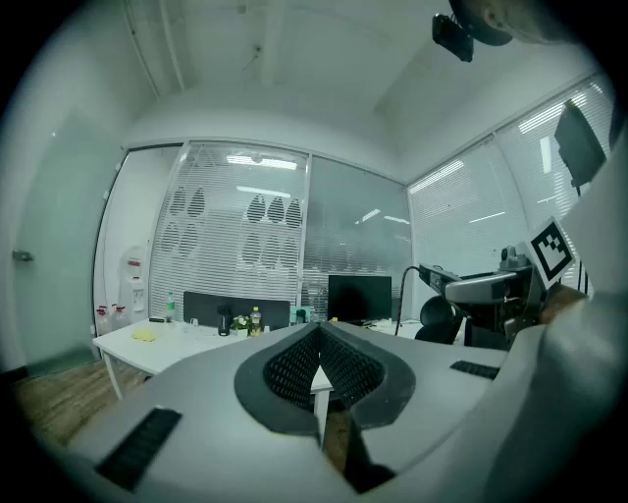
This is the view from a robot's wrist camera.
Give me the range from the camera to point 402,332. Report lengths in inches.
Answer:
around 39.7 in
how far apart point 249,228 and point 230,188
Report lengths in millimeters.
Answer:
around 400 mm
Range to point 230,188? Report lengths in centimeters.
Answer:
around 108.5 cm
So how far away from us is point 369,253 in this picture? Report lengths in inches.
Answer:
around 53.8 in
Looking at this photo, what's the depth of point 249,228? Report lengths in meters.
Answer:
around 1.104 m
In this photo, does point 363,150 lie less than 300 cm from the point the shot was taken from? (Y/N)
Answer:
Y
